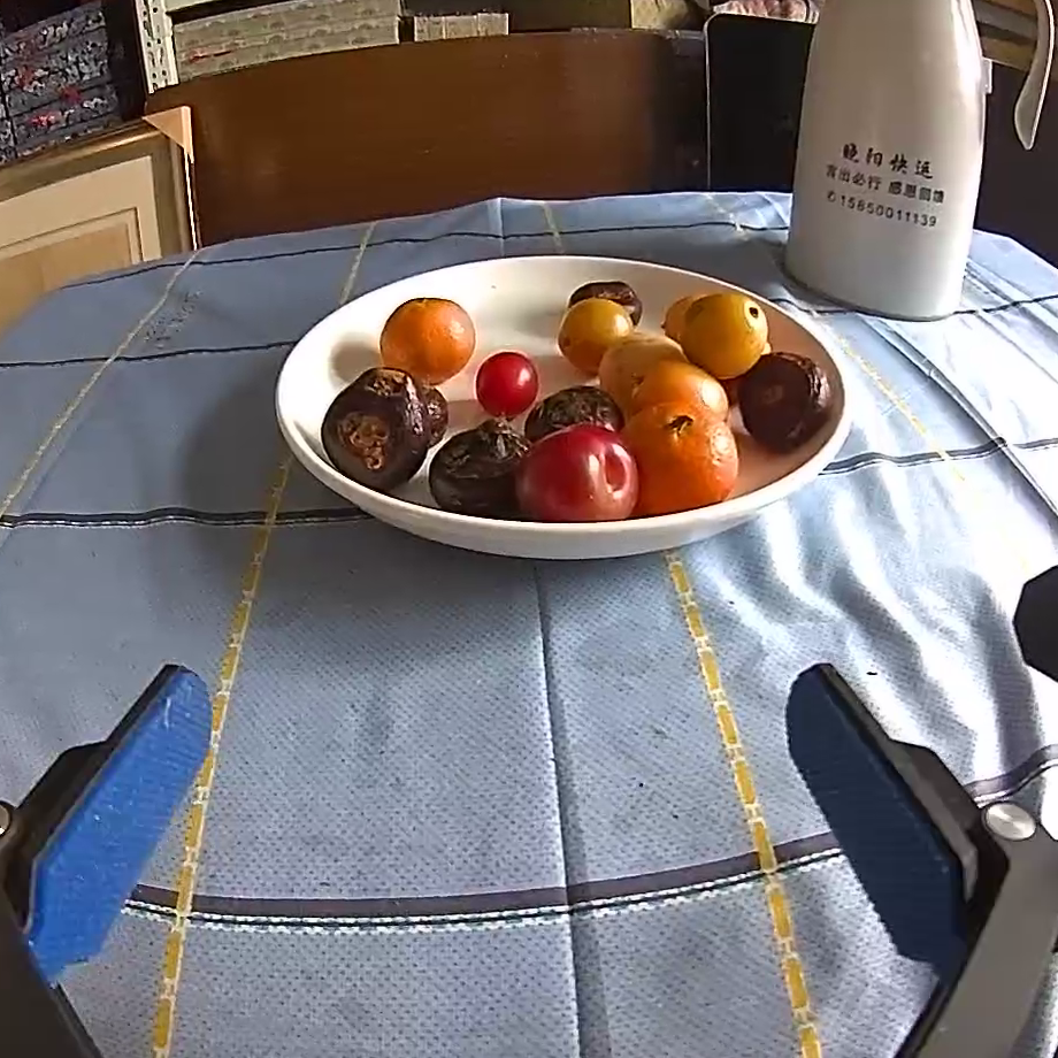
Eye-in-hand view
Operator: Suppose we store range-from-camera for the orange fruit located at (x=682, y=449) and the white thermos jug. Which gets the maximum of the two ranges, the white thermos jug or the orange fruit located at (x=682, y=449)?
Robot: the white thermos jug
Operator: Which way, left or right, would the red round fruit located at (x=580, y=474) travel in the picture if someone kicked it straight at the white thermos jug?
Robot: right
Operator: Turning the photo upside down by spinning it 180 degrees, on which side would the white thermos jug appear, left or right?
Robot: left
